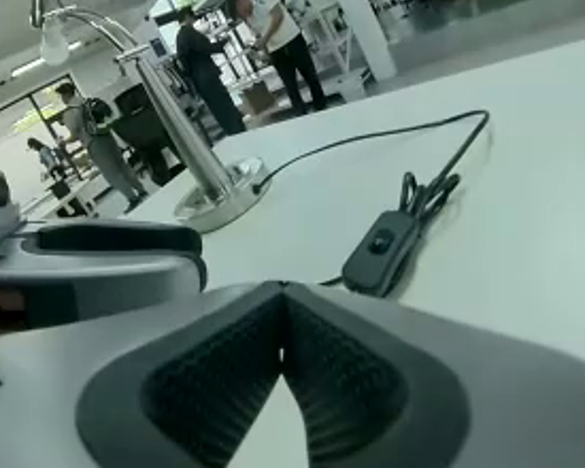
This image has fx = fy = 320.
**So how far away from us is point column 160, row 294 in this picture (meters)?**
Roughly 0.139m

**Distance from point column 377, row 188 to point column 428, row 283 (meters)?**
Roughly 0.130m

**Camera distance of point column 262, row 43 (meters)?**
Roughly 2.546m

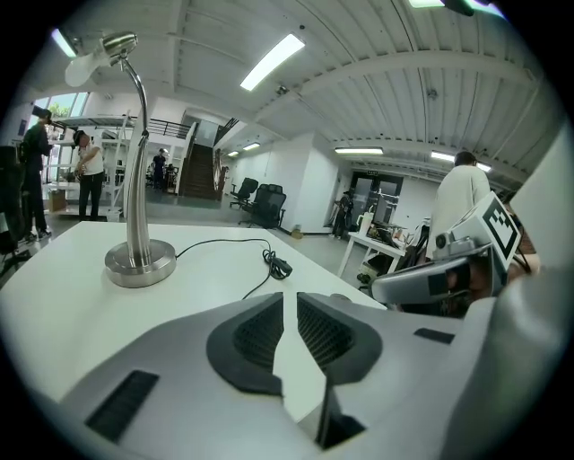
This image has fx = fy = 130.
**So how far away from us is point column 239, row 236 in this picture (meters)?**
Roughly 0.507m

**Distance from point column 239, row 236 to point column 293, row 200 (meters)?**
Roughly 3.087m

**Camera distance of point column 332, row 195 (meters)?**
Roughly 4.197m

